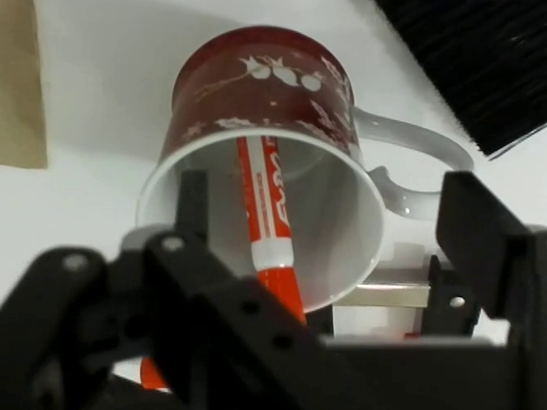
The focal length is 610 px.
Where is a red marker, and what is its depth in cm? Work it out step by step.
Position in the image: (266, 201)
Opposite edges: (249, 233), (289, 226)
Apparent span = √((289 - 249)² + (233 - 226)²) = 41 px
Physical span ≈ 1.6 cm
Distance = focal length × physical span / apparent span = 610 × 1.6 / 41 = 23.8 cm
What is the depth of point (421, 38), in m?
0.260
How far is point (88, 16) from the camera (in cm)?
28.6
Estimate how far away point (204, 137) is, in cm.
21.1
